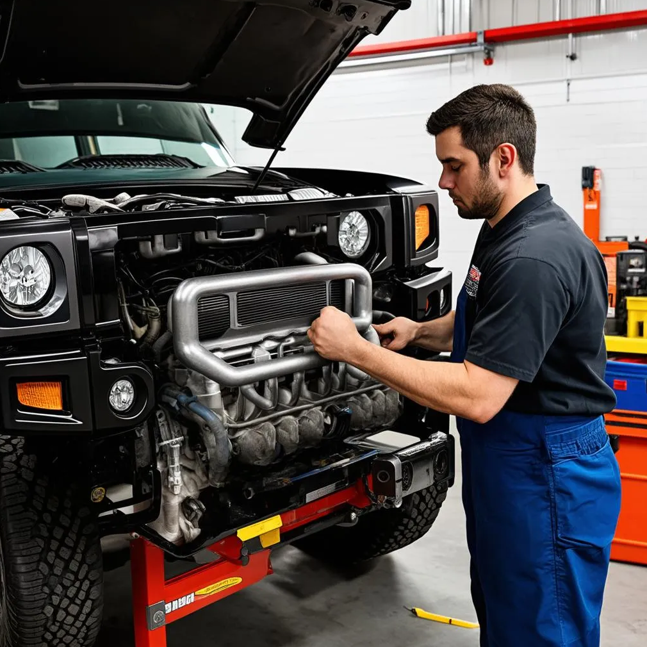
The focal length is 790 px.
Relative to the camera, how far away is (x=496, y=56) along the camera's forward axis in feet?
23.3

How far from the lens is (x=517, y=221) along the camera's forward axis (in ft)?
6.56

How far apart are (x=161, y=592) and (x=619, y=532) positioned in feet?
7.07

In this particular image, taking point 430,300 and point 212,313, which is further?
point 430,300

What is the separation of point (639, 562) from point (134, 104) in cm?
292

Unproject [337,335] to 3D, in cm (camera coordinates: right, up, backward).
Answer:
(4, -3, -210)

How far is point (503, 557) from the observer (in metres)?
1.97

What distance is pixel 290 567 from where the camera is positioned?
3350 mm

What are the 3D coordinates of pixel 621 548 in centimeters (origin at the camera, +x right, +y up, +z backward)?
(130, -98, -341)

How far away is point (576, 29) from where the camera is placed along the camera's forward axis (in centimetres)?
649

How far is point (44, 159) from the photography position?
2925 mm

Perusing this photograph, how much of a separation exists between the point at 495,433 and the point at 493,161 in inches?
26.9

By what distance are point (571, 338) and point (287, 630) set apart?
159 cm

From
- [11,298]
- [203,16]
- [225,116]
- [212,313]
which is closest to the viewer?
[11,298]

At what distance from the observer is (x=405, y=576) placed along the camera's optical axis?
3277 millimetres

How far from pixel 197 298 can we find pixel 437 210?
122 centimetres

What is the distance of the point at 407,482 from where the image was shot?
7.57 ft

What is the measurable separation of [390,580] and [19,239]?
85.4 inches

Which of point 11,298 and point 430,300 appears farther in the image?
point 430,300

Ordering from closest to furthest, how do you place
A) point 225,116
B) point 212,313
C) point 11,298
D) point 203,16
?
point 11,298 → point 212,313 → point 203,16 → point 225,116

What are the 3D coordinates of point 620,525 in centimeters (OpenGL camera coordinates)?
(129, -88, -341)

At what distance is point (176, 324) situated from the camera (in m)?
1.94
